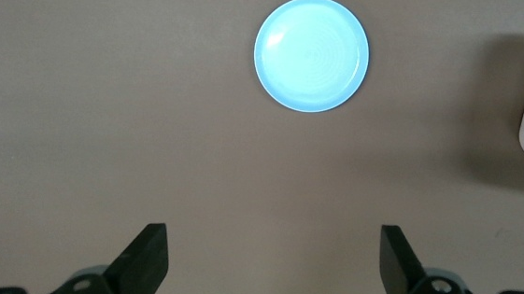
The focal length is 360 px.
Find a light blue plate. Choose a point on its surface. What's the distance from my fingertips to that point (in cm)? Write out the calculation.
Where the fingertips would meet: pixel (273, 245), depth ≈ 16.4 cm
Light blue plate: pixel (310, 50), depth ≈ 59.8 cm
Forward = object depth − fingertip depth = 59.8 − 16.4 = 43.4 cm
Right of the fingertips ≈ 3.4 cm
Down from the fingertips ≈ -15.7 cm
Straight-line distance = √(forward² + right² + down²) = √(43.4² + 3.4² + (-15.7)²) = 46.3 cm
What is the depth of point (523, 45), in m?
0.59
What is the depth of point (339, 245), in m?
0.65
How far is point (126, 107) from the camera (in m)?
0.63
